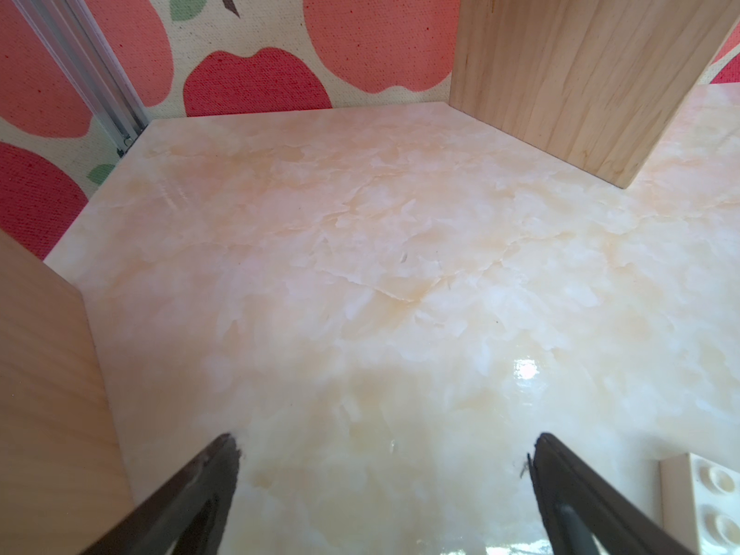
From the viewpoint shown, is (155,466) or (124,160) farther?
(124,160)

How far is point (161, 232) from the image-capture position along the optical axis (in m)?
0.259

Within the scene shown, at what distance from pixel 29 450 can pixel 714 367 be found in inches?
12.29

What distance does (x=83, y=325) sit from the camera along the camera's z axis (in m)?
0.203

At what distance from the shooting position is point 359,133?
0.329 meters

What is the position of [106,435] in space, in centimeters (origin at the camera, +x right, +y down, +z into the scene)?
(-12.8, 7.2, 16.0)

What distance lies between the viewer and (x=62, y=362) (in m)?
0.163

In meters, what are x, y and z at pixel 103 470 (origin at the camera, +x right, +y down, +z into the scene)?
(-0.116, 0.079, 0.144)

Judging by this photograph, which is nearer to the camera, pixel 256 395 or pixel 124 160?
pixel 256 395

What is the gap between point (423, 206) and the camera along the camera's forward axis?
25.5 cm

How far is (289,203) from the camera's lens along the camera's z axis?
0.269 m

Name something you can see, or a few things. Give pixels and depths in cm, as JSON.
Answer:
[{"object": "white brick", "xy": [727, 509], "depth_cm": 11.2}]

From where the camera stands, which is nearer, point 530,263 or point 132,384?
point 132,384

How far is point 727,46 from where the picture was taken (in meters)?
0.350

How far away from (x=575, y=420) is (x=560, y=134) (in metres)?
0.232

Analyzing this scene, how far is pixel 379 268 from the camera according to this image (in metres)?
0.220

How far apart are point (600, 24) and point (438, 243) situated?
0.609 feet

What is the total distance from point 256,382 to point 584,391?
0.178 m
